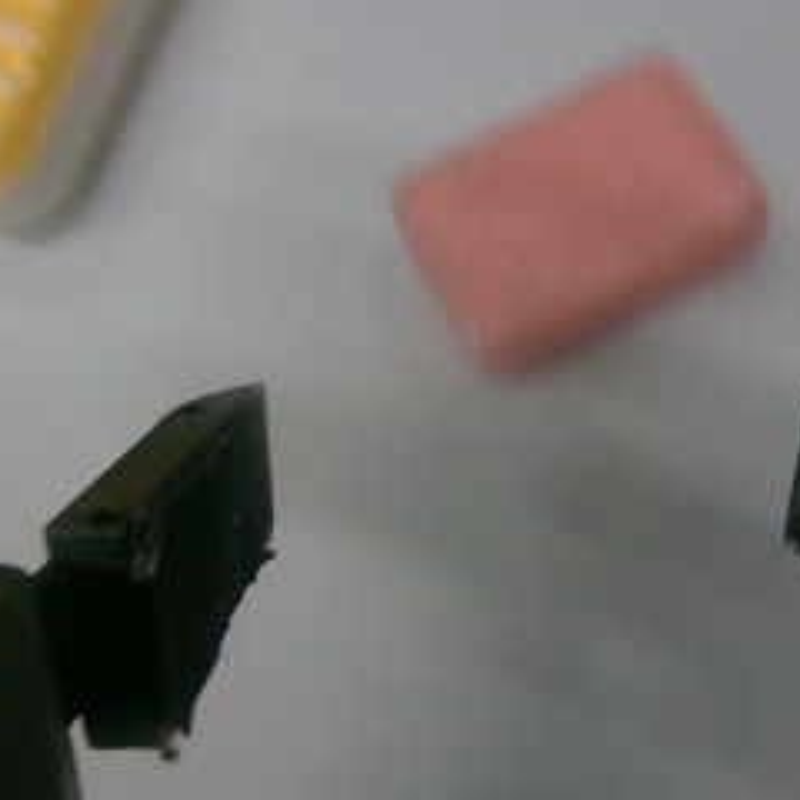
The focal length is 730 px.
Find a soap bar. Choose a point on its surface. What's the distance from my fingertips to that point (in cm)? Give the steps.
Where the fingertips would meet: pixel (516, 441), depth ≈ 11.2 cm
Soap bar: pixel (595, 205), depth ≈ 16.2 cm
Ahead = object depth − fingertip depth = 16.2 − 11.2 = 5.0 cm
Right of the fingertips ≈ 2.2 cm
Down from the fingertips ≈ -5.0 cm
Total distance = √(ahead² + right² + down²) = √(5.0² + 2.2² + (-5.0)²) = 7.4 cm
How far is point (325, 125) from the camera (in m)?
0.208
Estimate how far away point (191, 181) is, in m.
0.209
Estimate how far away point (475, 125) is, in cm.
20.3
